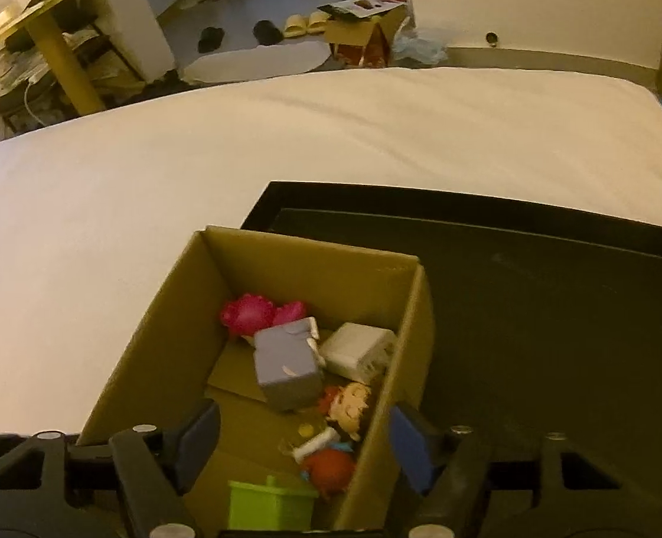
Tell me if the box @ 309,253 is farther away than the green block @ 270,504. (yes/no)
yes
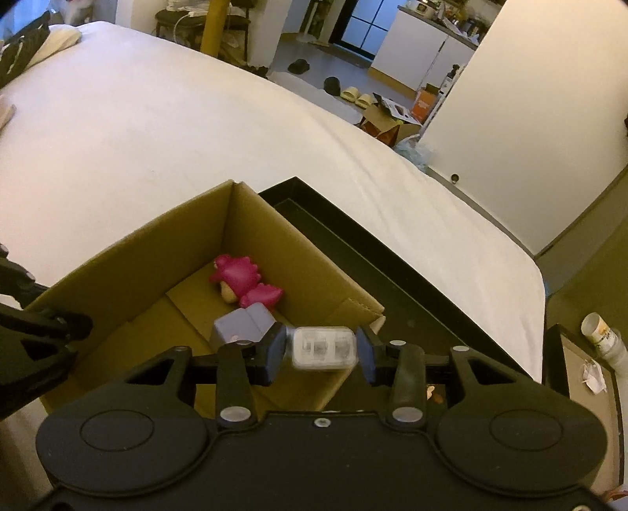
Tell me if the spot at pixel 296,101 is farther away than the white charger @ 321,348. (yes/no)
yes
